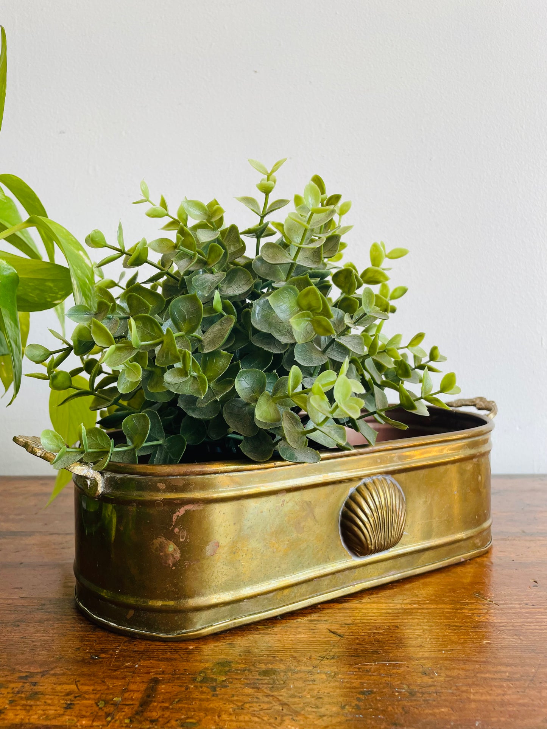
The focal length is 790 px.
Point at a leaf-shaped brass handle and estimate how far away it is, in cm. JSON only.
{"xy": [76, 468], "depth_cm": 42.0}
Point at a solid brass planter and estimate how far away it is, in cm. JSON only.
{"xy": [276, 529], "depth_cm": 44.0}
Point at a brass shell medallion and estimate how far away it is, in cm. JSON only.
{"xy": [373, 516], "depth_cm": 46.9}
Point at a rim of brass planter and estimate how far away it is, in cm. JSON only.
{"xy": [324, 453], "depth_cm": 45.5}
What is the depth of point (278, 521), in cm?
44.0
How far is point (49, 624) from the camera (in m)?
0.447
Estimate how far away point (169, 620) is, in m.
0.420
